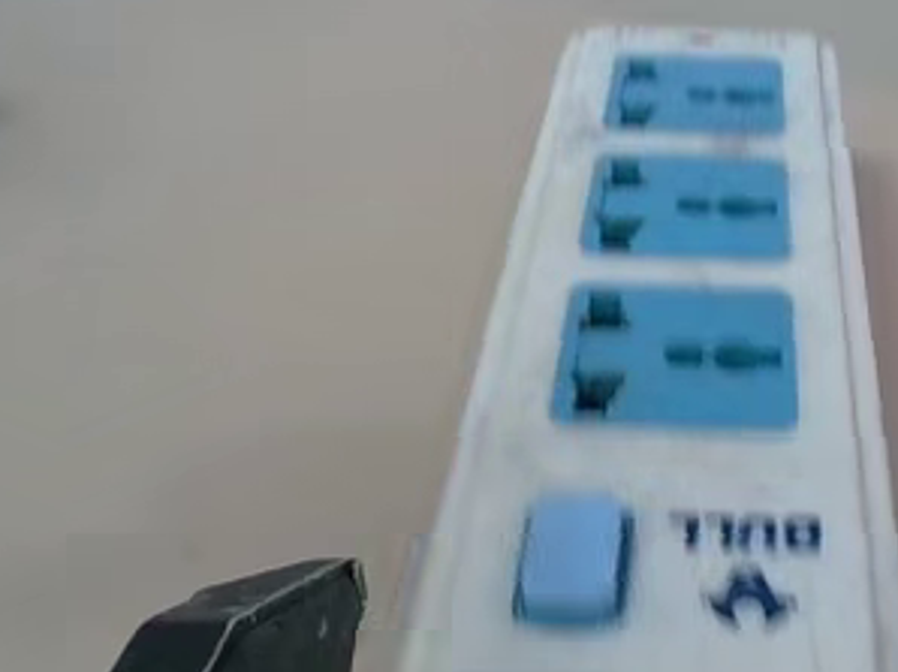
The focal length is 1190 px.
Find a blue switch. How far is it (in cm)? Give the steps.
Pixel: (574, 562)
Endpoints: (523, 556), (628, 564)
Span in the image = sqrt((628 - 523)^2 + (564 - 556)^2) = 105 px
Physical span: about 1.2 cm
Distance from the camera = focal length * physical span / span in the image = 1190 * 1.2 / 105 = 13.6 cm
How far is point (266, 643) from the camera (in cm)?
7.9
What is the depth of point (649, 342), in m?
0.177
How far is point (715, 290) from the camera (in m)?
0.188
